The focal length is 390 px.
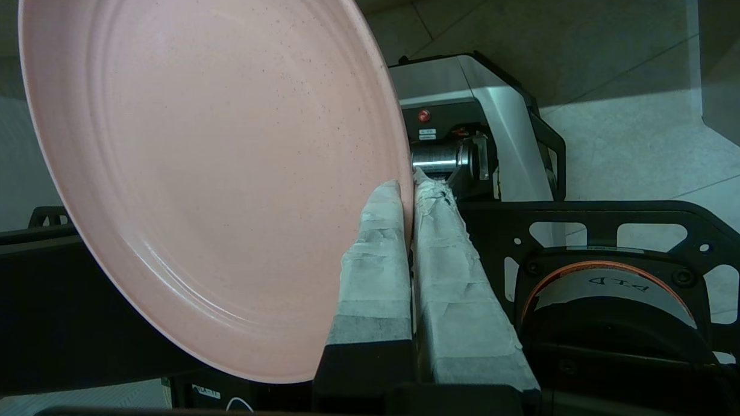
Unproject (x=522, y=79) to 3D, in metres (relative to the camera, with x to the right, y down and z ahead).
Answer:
(0.417, -0.352, 1.049)

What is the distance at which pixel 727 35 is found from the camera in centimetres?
65.4

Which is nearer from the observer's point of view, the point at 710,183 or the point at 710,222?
the point at 710,222

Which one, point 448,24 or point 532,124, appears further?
point 448,24

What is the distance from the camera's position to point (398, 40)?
1142mm

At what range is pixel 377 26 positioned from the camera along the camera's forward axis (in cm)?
113.3

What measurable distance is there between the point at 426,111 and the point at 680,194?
0.69m

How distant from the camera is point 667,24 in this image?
86.5 centimetres

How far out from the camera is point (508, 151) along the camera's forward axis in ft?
2.92

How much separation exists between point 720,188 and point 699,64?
1.021 feet

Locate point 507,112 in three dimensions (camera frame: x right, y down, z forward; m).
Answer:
(0.311, -0.215, 0.869)

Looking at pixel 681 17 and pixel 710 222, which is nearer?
pixel 710 222

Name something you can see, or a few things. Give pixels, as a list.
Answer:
- pink dish (217, 173)

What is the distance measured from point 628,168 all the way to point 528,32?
445 mm

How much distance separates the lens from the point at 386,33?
1143 mm

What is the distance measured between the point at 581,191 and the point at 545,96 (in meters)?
0.29

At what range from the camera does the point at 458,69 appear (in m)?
0.87

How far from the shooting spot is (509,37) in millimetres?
1020
